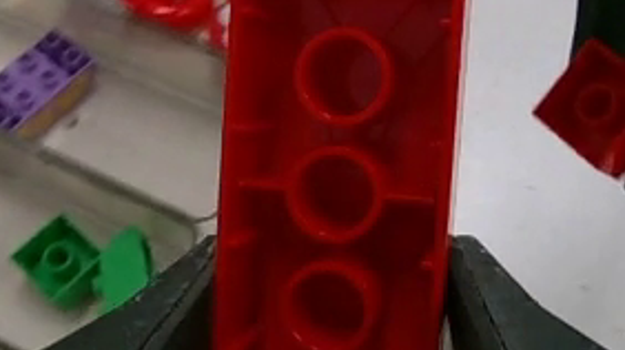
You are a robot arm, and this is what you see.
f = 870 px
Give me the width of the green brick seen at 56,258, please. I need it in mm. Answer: 39 mm
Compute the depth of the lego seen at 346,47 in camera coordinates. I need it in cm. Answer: 12.4 cm
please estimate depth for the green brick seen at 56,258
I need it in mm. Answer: 402 mm
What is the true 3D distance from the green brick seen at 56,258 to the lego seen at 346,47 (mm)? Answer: 319 mm
